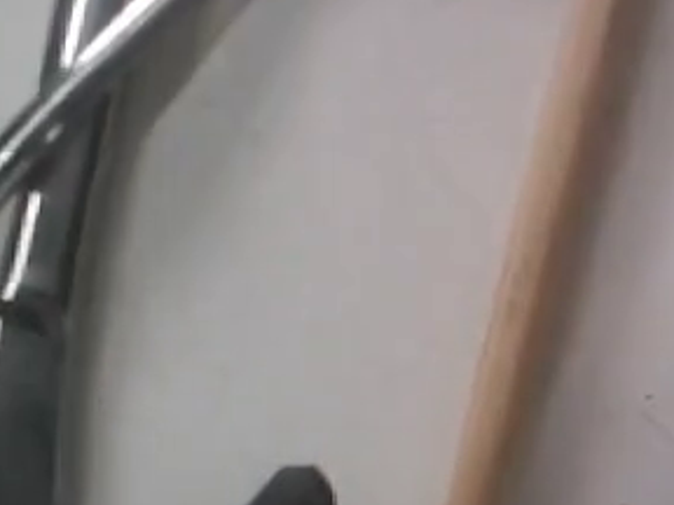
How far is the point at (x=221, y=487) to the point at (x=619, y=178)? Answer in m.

0.072 m

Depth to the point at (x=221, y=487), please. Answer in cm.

16.8 cm

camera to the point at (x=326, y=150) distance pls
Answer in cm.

16.4 cm

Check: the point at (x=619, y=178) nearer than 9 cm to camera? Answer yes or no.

no

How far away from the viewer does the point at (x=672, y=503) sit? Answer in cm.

15.1 cm

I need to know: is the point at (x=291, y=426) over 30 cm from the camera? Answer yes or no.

no

